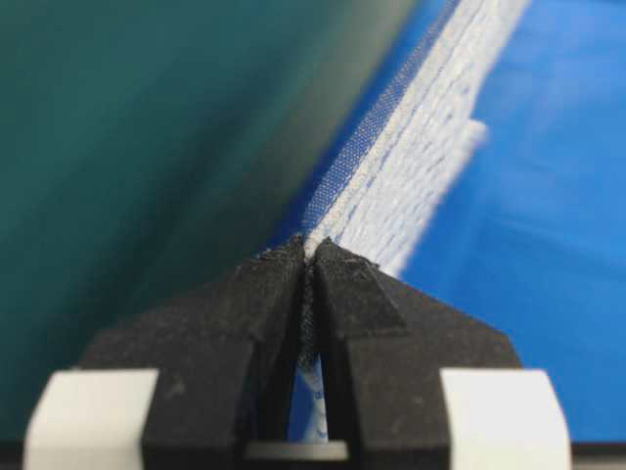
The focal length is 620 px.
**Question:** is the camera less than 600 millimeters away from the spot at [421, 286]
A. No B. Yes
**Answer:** B

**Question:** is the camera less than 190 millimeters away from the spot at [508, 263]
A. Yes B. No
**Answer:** B

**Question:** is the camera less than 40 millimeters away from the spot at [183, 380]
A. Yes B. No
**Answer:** B

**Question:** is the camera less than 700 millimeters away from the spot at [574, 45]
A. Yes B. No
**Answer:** A

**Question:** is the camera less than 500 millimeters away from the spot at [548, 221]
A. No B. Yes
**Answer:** B

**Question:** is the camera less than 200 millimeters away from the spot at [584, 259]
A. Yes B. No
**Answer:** B

